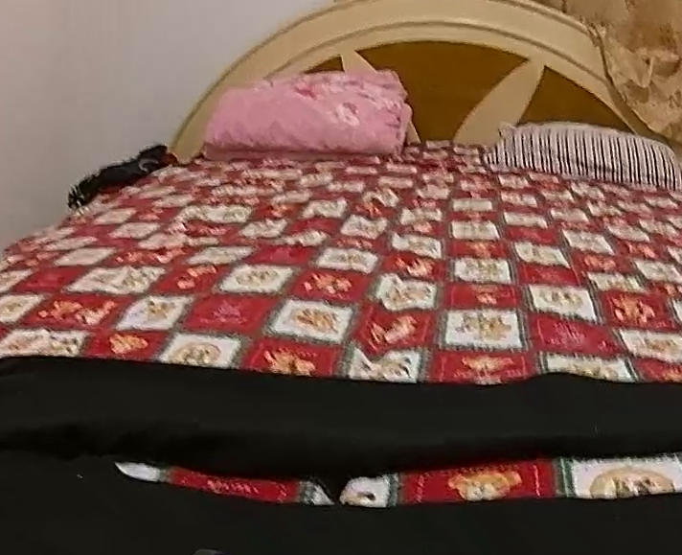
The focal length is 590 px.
Q: What is the true 3D distance from the surface at 157,339 to the surface at 592,169? Reply in plain English.
A: Taking depth into account, the surface at 157,339 and the surface at 592,169 are 51 in apart.
Q: What is the true 3D distance from the surface at 73,488 to the surface at 204,304? Reply in plain English.
A: Taking depth into account, the surface at 73,488 and the surface at 204,304 are 12 in apart.
Q: What is the true 3D distance from the surface at 31,454 to the surface at 656,53? Reply in plain English.
A: Taking depth into account, the surface at 31,454 and the surface at 656,53 are 77 in apart.
